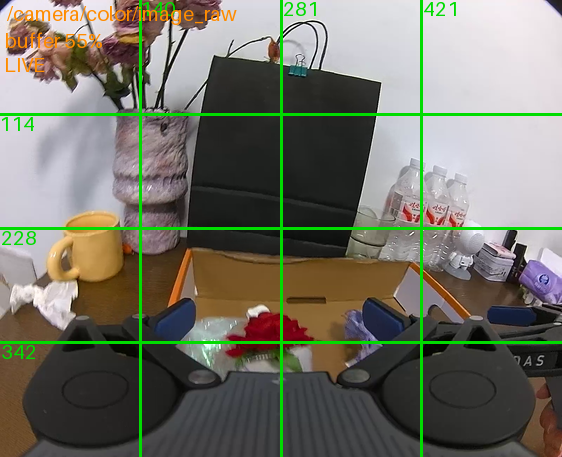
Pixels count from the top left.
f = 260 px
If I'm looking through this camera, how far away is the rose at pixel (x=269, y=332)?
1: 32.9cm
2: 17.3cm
2
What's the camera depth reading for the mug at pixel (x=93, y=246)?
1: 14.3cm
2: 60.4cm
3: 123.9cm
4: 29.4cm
4
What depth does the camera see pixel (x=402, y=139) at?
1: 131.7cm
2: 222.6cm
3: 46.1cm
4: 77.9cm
3
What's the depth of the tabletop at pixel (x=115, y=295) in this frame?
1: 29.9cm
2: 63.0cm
1
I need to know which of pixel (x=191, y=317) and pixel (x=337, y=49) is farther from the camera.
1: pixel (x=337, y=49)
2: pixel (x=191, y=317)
1
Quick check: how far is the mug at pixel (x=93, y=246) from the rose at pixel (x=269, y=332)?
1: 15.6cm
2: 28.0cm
2
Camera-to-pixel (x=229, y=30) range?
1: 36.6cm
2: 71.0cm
1
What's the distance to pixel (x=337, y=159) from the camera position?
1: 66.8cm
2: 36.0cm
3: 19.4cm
2
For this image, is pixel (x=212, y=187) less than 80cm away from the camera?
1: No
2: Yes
2
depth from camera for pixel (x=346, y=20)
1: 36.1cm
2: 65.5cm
1
